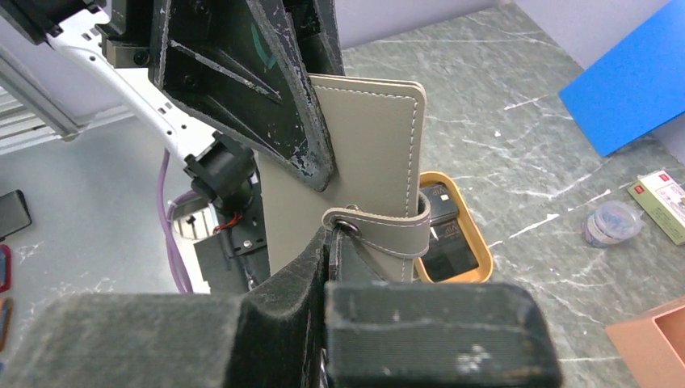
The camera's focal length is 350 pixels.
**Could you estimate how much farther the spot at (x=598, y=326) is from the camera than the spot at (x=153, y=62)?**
355 mm

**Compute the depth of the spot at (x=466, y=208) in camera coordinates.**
538 mm

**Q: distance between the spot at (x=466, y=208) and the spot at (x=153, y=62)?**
482 mm

